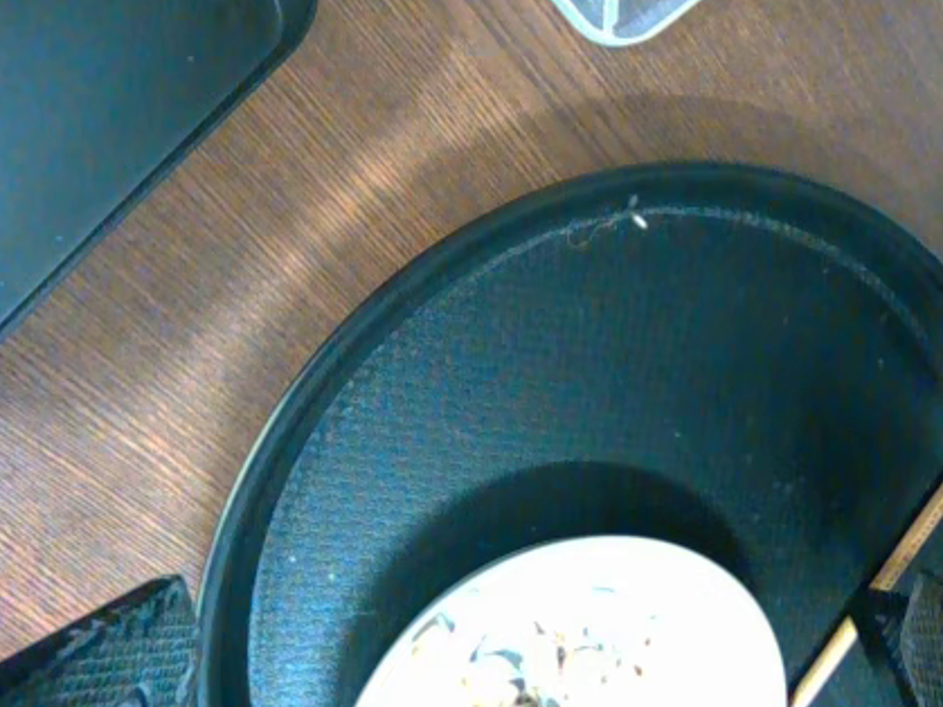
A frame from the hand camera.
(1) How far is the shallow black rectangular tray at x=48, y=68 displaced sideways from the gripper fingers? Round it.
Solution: Left 15 cm
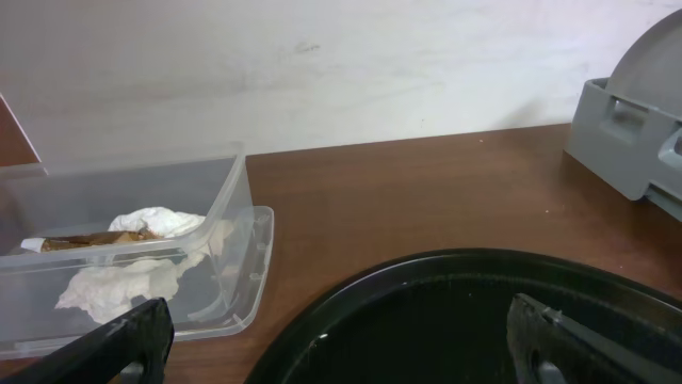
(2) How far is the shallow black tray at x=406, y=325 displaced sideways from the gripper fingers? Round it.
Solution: Right 5 cm
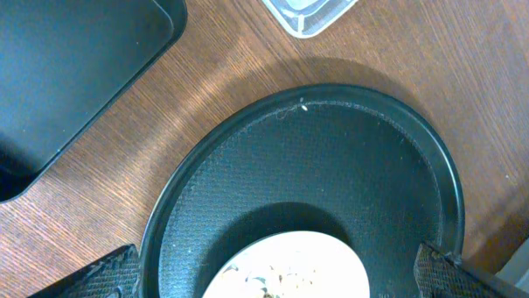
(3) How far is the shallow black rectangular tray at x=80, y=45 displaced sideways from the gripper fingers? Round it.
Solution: Left 15 cm
